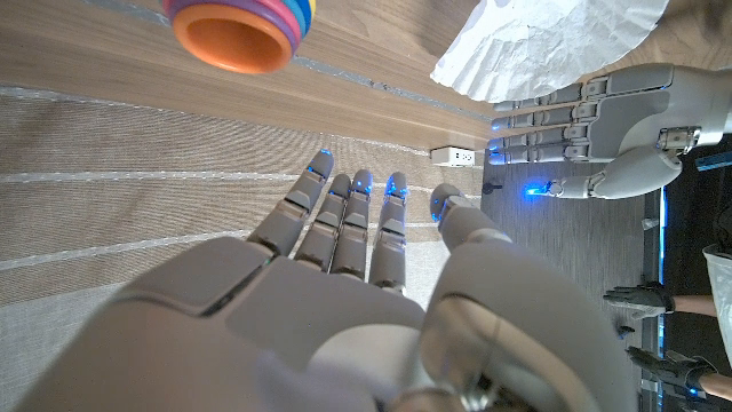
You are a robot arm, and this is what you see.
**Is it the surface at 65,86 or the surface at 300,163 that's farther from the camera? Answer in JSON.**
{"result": "surface at 300,163"}

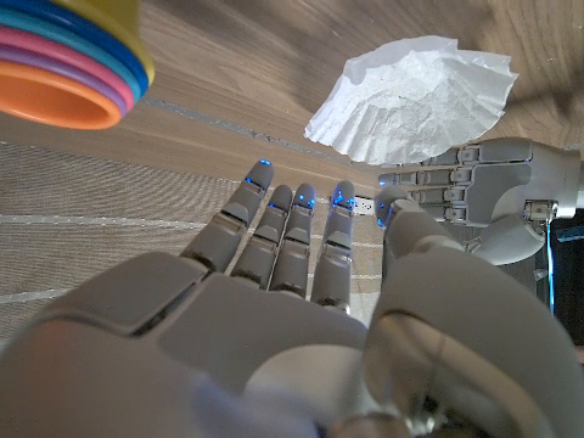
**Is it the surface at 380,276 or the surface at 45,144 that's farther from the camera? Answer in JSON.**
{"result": "surface at 380,276"}

